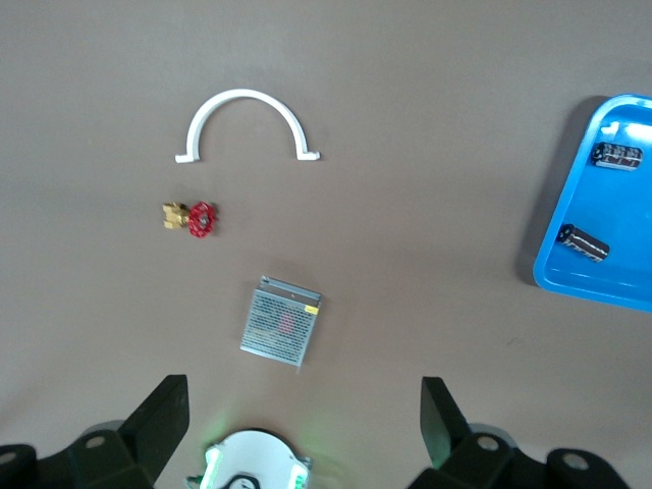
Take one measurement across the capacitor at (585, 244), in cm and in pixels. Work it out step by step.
True size ≈ 7.0 cm
Endpoints: (560, 230), (607, 256)
Size in pixels = √((607 - 560)² + (256 - 230)²) = 54 px
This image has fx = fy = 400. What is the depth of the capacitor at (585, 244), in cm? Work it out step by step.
Distance from the camera = focal length · true size / size in pixels = 400 · 7.0 / 54 = 51.9 cm
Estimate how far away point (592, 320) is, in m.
0.59
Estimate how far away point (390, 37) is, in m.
0.50
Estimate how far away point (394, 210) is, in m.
0.57
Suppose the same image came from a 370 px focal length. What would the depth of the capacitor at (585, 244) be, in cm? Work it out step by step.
Distance from the camera = focal length · true size / size in pixels = 370 · 7.0 / 54 = 48.0 cm
